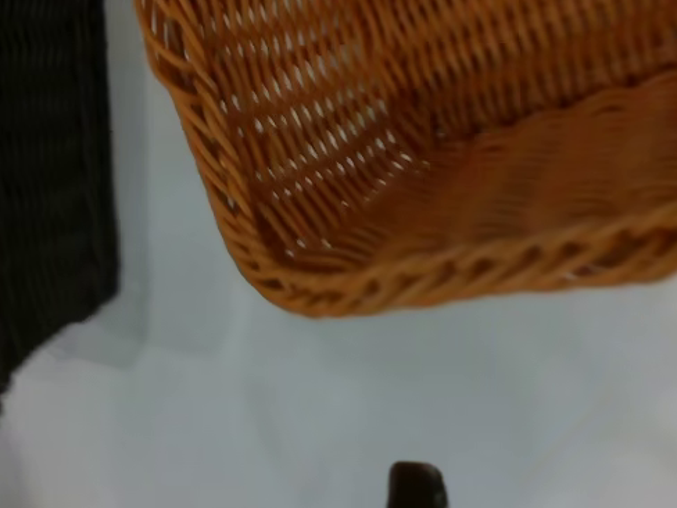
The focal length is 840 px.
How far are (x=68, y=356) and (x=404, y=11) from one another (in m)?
0.297

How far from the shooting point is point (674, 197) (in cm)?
21.1

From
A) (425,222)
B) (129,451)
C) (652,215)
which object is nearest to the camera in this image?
(652,215)

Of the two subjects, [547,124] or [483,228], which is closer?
[483,228]

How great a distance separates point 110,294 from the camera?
1.515 feet

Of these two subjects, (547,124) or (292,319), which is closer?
(547,124)

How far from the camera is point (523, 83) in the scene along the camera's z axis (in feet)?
1.030

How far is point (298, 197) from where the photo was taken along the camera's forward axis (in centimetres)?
30.8

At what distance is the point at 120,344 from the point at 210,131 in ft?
0.755

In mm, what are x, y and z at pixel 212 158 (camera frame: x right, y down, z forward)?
(-41, -31, 278)

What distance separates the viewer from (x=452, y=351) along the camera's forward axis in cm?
35.5

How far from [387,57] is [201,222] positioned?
0.137m

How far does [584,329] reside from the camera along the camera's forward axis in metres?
0.321

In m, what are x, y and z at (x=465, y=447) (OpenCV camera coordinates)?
(0.055, 0.084, 0.362)

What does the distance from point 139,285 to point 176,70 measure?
0.199 metres

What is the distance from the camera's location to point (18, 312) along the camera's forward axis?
0.384m

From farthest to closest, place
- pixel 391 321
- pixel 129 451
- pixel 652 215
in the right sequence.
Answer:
pixel 129 451 → pixel 391 321 → pixel 652 215

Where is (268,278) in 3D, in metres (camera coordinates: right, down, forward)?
(-0.023, 0.008, 0.281)

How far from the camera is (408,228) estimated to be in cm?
27.9

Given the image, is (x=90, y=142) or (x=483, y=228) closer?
(x=483, y=228)

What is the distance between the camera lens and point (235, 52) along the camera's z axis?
300 millimetres

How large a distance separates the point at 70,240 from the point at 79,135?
5.1cm

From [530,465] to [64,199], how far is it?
246 mm
